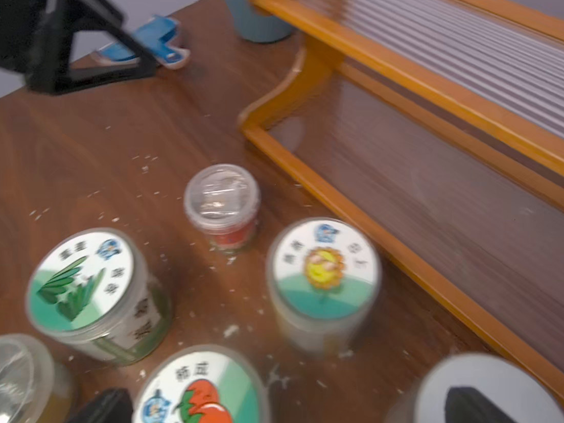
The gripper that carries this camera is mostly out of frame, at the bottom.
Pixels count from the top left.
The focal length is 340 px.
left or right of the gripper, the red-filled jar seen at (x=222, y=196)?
left
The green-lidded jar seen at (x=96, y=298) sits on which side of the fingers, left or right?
left
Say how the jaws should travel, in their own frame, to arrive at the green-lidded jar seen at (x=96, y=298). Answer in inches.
5.4 to the left, 3.3 down, 5.6 forward
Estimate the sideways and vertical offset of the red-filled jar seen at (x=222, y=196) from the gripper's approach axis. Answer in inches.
2.1 to the left, 2.0 down
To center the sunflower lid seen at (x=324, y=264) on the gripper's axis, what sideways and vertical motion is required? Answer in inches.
1.5 to the right, 2.5 down
